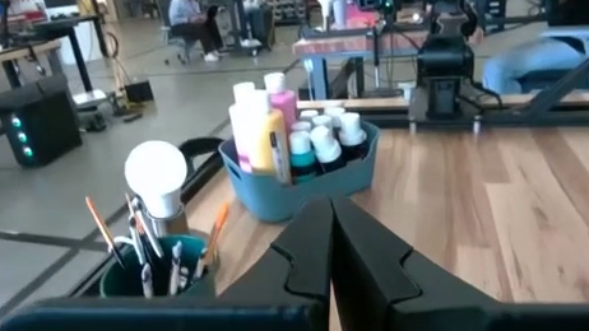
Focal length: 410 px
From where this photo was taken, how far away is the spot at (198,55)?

It's 572.1 cm away.

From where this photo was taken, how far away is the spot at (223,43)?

It's 556.1 cm away.

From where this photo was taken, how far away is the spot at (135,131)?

It's 370.7 cm away.

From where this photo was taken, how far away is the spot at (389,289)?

It's 6.3 cm away.

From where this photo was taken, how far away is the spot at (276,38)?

It's 569.7 cm away.

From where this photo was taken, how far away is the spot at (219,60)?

It's 555.7 cm away.

